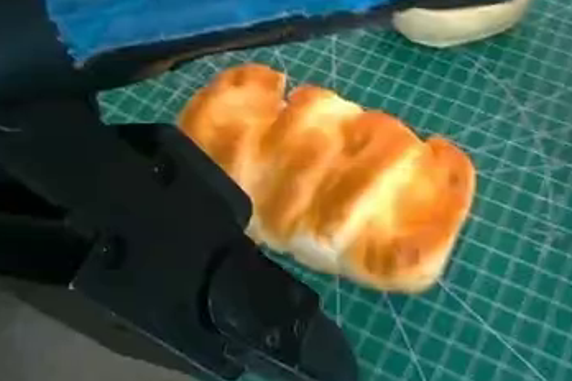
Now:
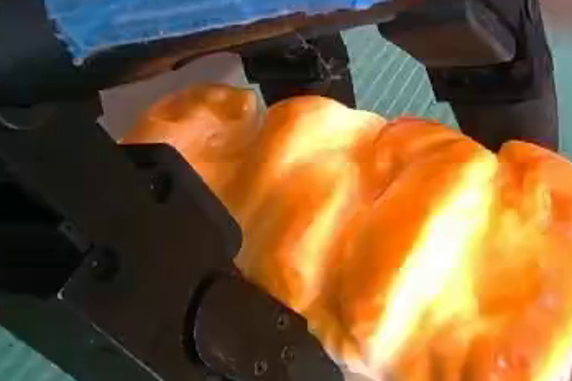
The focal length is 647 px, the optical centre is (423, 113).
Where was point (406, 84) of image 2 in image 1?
out of view
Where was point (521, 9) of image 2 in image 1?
moved
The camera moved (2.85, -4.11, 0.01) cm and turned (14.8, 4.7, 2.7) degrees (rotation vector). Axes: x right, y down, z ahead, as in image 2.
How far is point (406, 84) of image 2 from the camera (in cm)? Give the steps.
Same point in image 1: out of view, so can't triangulate
Depth ≈ 43.6 cm
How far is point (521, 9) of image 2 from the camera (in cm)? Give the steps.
Same point in image 1: it moved, so can't triangulate
Depth ≈ 12.8 cm
